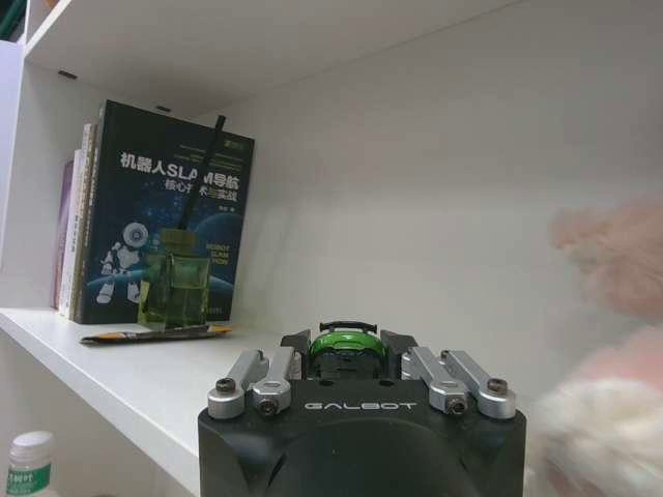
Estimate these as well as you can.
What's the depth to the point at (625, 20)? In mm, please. 290
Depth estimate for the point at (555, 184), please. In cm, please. 31.1
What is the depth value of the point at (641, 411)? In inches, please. 4.4
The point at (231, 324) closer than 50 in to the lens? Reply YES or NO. YES
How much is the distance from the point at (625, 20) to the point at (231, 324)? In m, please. 0.515
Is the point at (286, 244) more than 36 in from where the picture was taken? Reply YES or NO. NO
